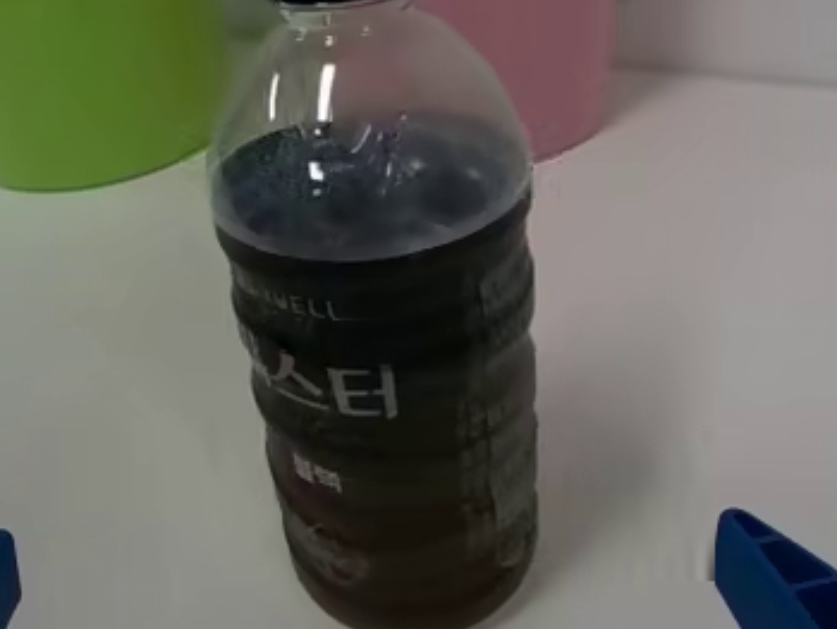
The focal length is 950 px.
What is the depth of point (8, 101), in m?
0.456
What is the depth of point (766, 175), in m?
0.423
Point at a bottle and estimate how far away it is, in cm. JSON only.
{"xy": [369, 204], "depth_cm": 17.3}
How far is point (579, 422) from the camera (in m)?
0.301
